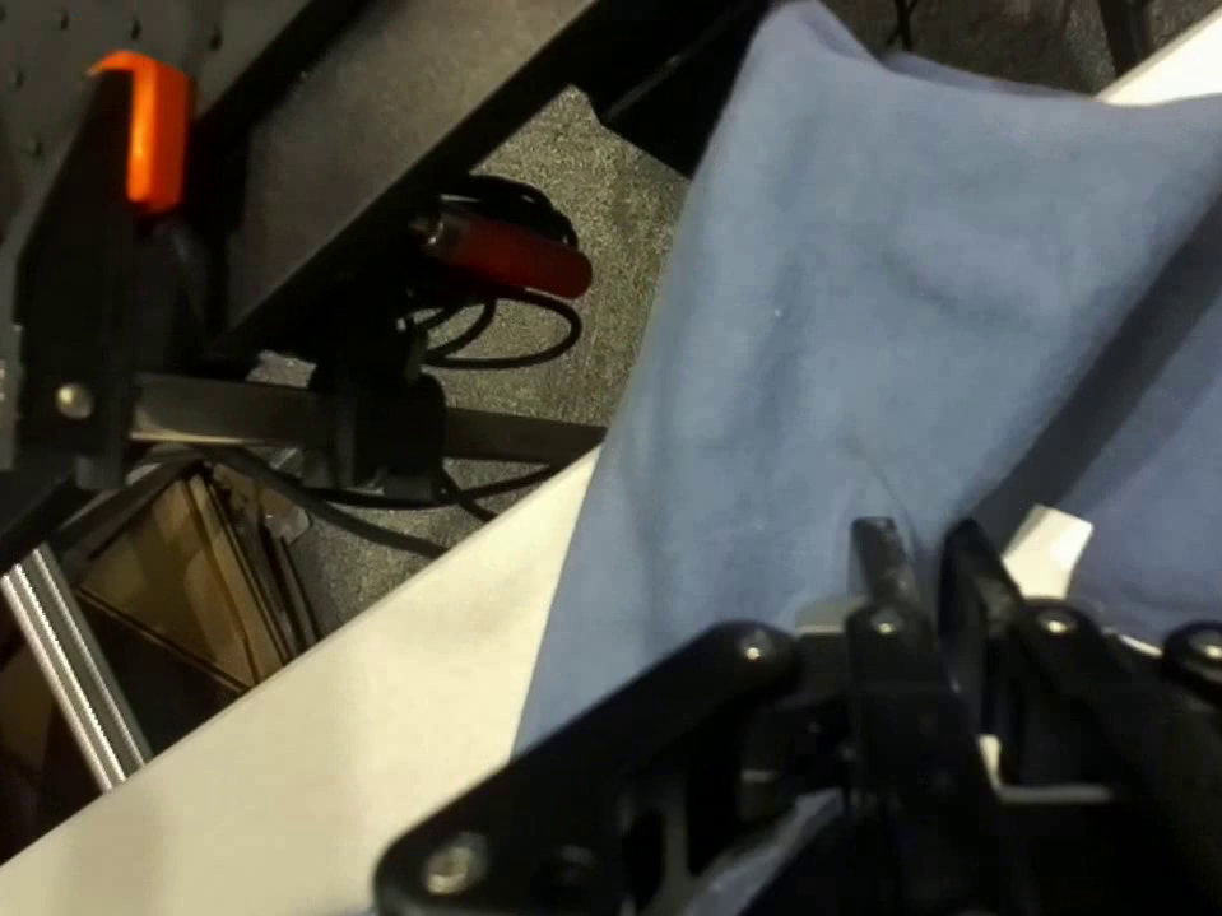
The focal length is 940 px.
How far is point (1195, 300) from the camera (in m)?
0.189
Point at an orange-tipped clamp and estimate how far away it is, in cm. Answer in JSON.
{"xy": [158, 125], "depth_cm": 23.1}
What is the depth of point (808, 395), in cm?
19.1
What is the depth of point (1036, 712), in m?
0.118
